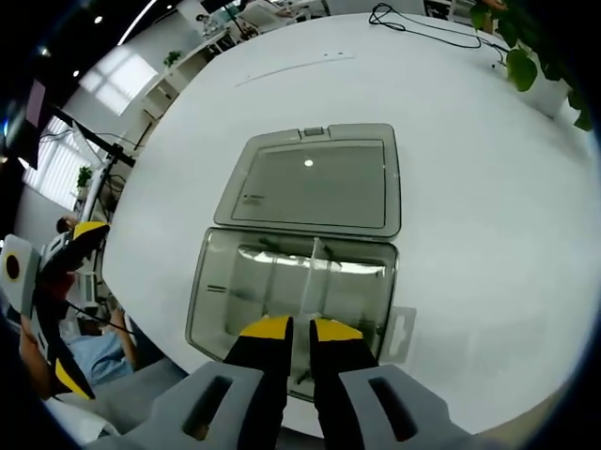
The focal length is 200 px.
Operator: Could you estimate how far the surface at <182, 112> is from the camera, in inches? A rough figure will do. Return JSON.
Robot: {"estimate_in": 18}
Operator: Could you estimate how far the surface at <408, 285> is from the camera, in inches? A rough figure will do. Return JSON.
Robot: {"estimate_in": 6}
Operator: Could you estimate how far the surface at <159, 95> is from the camera, in inches? A rough figure will do. Return JSON.
Robot: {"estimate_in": 107}
Operator: Could you estimate how far the surface at <396, 156> is from the camera, in inches? A rough figure will do. Return JSON.
Robot: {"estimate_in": 6}
Operator: Could you estimate how far the surface at <394, 172> is from the camera, in inches? A rough figure will do. Return JSON.
Robot: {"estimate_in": 6}
Operator: Could you estimate how far the surface at <151, 108> is from the camera, in inches? A rough figure will do. Return JSON.
Robot: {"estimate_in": 109}
Operator: Depth reading at the surface at <453, 217>, in inches? A rough figure will do. Return JSON.
Robot: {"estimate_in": 6}
